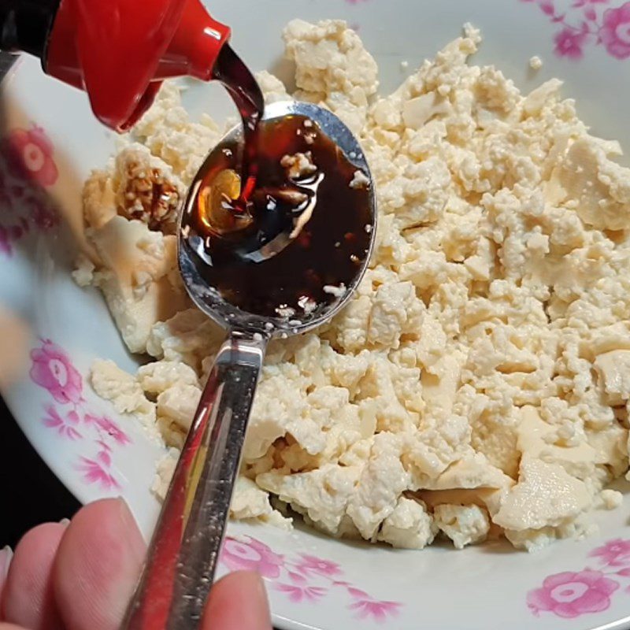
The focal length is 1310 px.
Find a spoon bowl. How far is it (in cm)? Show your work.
Pixel: (194, 240)
Opposite edges: (225, 327), (327, 110)
Size in the image = sqrt((327 - 225)^2 + (327 - 110)^2) = 240 px
Physical size ≈ 6.0 cm
Depth = focal length * physical size / size in the image = 1310 * 6.0 / 240 = 32.8 cm
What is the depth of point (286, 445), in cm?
32.5
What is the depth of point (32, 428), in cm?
29.5
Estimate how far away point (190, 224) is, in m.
0.331
